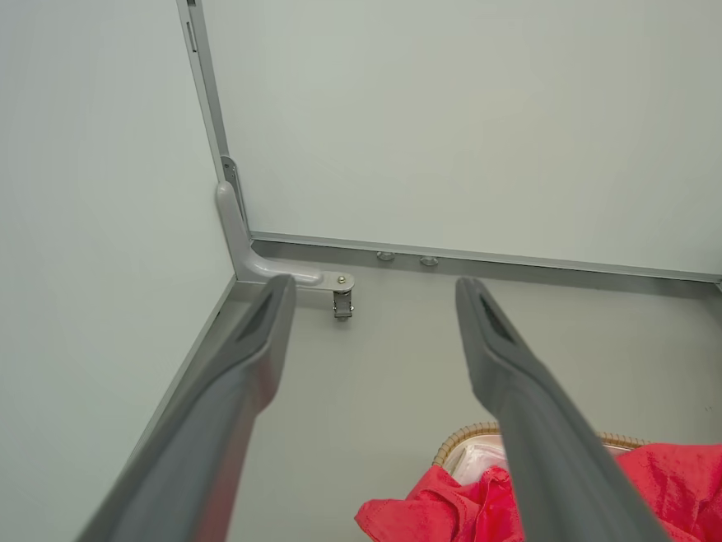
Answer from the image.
1. Need to know the nearer one: the point at (197, 428) or the point at (714, 357). Tell me briefly.
Pretty sure it's the point at (197, 428).
2. How far does the point at (312, 11) lie from the point of view of this shot, in cm? Tell me briefly.
Maybe 54.3 cm.
3. Of the point at (173, 135) and the point at (617, 93), which sits deeper in the scene? Tell me briefly.
That's the point at (617, 93).
4. The point at (197, 428) is how far from the point at (173, 135), in cm? Tell me briefly.
That's roughly 49.1 cm.
5. What's the range from the camera to the point at (375, 439), in cm? Tell me briefly.
About 56.5 cm.
6. What is the distance between the point at (375, 439) and the point at (214, 303), measured point to point, in cm? Tell me briefly.
About 32.0 cm apart.
7. Let me know the depth of the point at (214, 303). Report lengths in cm. Tell me briefly.
It's roughly 63.3 cm from the lens.
8. Can you measure the point at (714, 357) to the point at (617, 93), in cm? Tell me briefly.
They're about 49.0 cm apart.
